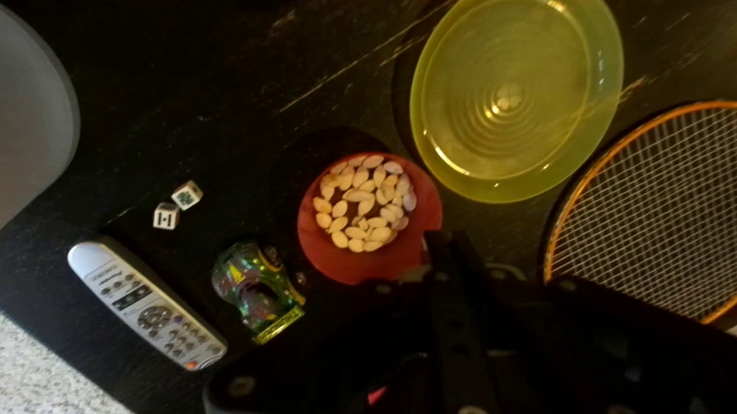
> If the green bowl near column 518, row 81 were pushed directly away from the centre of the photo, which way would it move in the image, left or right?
right
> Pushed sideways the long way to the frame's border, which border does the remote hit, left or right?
right
